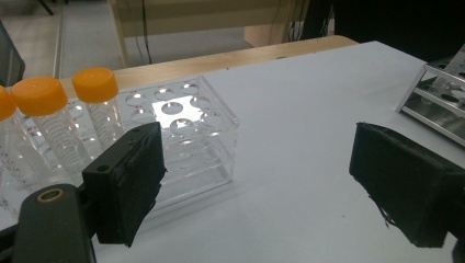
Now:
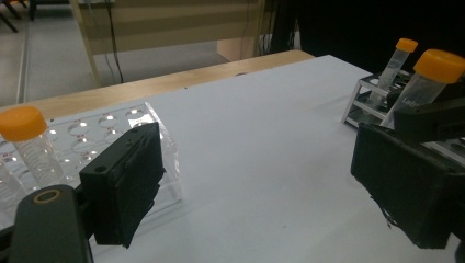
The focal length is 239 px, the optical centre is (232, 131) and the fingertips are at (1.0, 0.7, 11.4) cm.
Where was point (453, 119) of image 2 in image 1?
out of view
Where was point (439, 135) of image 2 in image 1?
out of view
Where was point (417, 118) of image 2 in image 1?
out of view
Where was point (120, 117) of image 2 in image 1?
[174, 91]
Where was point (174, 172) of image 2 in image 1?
[231, 151]
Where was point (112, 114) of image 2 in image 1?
[166, 87]
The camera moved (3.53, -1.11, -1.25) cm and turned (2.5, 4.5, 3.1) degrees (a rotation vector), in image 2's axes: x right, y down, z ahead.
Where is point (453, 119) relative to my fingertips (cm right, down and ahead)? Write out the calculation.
Same point in image 1: out of view, so can't triangulate
Depth by eye ≈ 12.9 cm
Right of the camera ≈ 12.1 cm
Down from the camera ≈ -0.6 cm
From the fingertips = (right, down, depth) - fingertips = (12.1, -0.6, 12.9) - (1.0, 0.7, 11.4) = (11.1, -1.3, 1.5) cm
Between the fingers? no
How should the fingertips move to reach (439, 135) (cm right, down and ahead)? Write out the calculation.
Same point in image 1: out of view, so can't triangulate
Depth by eye ≈ 13.4 cm
Right of the camera = (x - centre x) * depth / focal length = (439 - 232) * 13.4 / 239 = 11.6 cm
Down from the camera = (y - centre y) * depth / focal length = (135 - 131) * 13.4 / 239 = 0.2 cm
From the fingertips = (right, down, depth) - fingertips = (11.6, 0.2, 13.4) - (1.0, 0.7, 11.4) = (10.6, -0.5, 2.0) cm
Between the fingers? no
